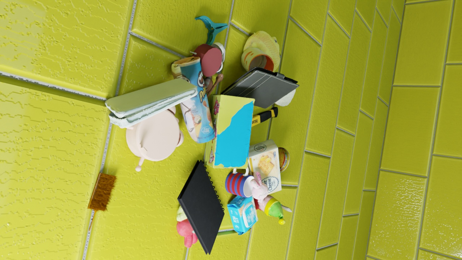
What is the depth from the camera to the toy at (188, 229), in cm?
95.7
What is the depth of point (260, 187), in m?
1.061
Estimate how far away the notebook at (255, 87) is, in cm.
105.3
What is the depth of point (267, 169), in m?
1.121
